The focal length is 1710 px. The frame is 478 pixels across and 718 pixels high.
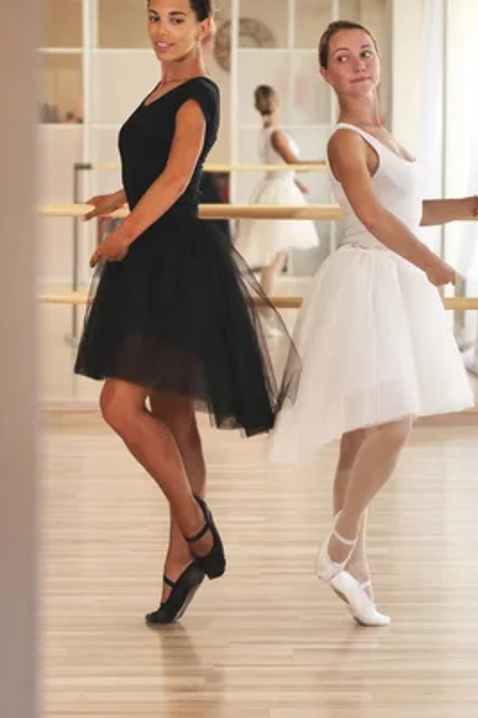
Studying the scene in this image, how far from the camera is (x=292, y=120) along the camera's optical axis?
438 inches

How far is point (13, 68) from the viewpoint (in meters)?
1.68

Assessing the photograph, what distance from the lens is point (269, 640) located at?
3831mm

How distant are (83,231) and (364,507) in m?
7.42

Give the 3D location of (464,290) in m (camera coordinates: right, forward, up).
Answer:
(1.16, 8.76, 0.35)

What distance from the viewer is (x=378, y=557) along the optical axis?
469cm

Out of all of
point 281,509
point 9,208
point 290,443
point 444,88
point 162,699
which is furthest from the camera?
point 444,88

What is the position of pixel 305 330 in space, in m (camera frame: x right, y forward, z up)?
(0.16, 4.05, 0.07)

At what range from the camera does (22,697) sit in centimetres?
172

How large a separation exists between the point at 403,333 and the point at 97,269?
741 millimetres

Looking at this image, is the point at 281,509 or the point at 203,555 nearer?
the point at 203,555

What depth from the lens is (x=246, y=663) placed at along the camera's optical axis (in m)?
3.63

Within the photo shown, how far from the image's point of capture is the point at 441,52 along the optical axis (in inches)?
357

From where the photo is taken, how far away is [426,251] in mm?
3782

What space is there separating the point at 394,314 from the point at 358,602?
665 mm

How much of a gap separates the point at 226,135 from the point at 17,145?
9652 mm

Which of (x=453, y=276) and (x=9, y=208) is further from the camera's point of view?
(x=453, y=276)

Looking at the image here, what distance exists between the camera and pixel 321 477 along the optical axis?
20.2 feet

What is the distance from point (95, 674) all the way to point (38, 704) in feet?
5.96

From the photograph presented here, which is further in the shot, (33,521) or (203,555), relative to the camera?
(203,555)

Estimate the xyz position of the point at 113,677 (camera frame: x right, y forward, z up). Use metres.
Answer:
(-0.25, 3.51, -0.65)

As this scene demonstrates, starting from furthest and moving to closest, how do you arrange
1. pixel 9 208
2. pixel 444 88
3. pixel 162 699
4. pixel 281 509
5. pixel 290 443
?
pixel 444 88 > pixel 281 509 > pixel 290 443 > pixel 162 699 > pixel 9 208

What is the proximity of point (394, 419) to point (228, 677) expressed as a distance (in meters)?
0.73
